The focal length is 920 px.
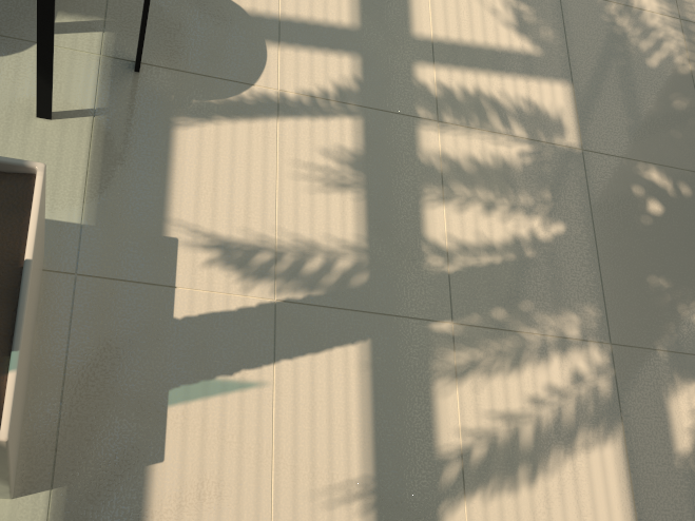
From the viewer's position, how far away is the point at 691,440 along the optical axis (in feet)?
13.9

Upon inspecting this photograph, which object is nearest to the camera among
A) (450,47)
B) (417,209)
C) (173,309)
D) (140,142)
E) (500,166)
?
(173,309)

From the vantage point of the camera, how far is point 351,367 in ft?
12.7

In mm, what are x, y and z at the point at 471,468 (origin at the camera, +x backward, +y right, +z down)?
(-3818, 528, 880)

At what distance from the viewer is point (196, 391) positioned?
362 centimetres

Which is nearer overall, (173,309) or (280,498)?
(280,498)

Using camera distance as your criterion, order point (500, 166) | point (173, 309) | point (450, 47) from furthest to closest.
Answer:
1. point (450, 47)
2. point (500, 166)
3. point (173, 309)

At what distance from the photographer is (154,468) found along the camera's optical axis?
3.41m

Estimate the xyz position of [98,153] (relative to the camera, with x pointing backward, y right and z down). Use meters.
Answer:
(-4.04, -1.07, -0.45)

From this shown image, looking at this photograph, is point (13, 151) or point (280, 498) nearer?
point (280, 498)

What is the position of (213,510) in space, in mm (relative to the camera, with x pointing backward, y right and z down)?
(-3396, -508, 946)

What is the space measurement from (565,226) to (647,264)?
0.47 meters

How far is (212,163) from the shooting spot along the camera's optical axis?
4190 mm

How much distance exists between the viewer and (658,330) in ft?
14.8

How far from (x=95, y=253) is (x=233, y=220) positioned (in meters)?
0.62

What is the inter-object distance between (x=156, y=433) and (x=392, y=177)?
1726mm

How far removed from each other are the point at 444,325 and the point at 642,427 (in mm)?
1046

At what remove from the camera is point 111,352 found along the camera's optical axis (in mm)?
3595

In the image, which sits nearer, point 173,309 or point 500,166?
point 173,309

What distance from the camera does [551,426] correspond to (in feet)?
13.3

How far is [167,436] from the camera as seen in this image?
349cm

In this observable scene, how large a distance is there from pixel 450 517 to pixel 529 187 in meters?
1.82

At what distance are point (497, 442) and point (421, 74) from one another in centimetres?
199
